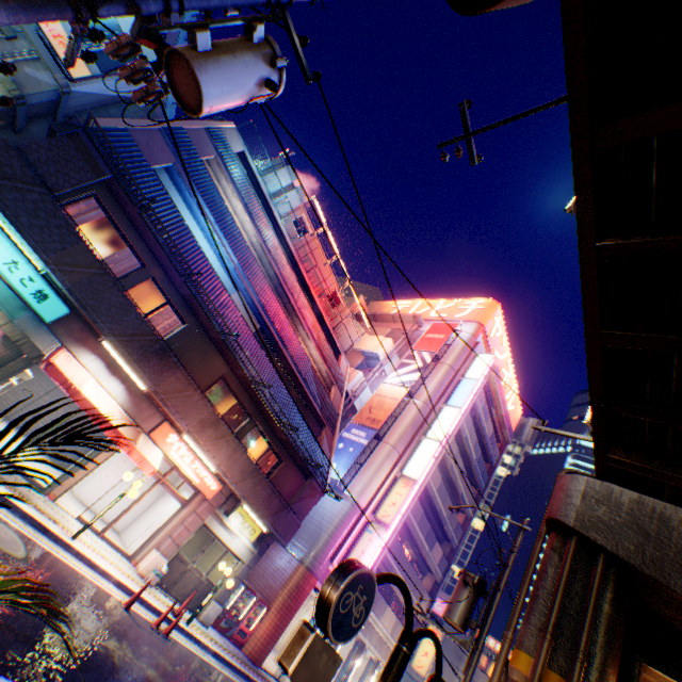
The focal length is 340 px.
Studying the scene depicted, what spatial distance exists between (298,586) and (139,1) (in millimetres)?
22435

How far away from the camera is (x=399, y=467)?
23922 millimetres

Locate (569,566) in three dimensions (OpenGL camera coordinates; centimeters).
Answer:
(505, -498, -754)

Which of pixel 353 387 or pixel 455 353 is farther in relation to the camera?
pixel 455 353

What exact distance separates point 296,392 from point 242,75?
1659 centimetres

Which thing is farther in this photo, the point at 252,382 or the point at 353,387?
the point at 353,387

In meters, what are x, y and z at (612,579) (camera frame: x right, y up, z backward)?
(5.77, -5.07, -7.26)

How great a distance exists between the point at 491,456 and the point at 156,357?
1341 inches

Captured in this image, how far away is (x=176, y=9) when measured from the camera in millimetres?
4020

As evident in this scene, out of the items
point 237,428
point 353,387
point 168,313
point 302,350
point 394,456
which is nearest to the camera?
point 168,313

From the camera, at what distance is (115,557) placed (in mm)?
11961

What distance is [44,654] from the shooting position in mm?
5730

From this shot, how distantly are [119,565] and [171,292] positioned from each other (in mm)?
9734

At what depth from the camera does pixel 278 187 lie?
2219 centimetres

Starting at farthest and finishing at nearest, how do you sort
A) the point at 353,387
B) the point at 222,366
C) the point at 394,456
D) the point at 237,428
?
the point at 353,387, the point at 394,456, the point at 237,428, the point at 222,366

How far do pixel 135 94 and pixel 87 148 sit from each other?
22.2 feet

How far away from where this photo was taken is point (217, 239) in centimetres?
1506

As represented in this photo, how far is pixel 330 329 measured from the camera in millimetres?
25734

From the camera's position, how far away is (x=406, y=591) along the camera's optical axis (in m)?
3.28

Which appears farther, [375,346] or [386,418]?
[375,346]

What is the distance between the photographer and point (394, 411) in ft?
83.2

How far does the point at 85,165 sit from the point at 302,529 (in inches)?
810

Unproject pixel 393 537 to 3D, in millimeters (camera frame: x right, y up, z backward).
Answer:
(3638, -13558, -23516)
